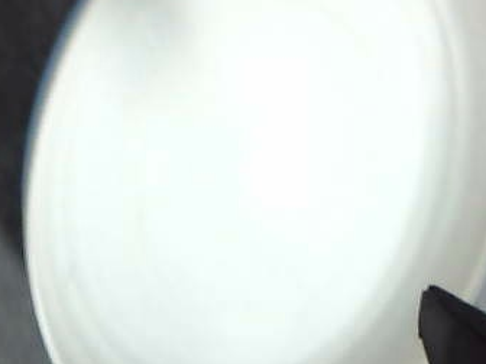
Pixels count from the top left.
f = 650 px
In this image, the white plate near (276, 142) sits on the gripper's right.
Only counting the approach direction, the white plate is forward of the fingertip plane by 10.9 cm.
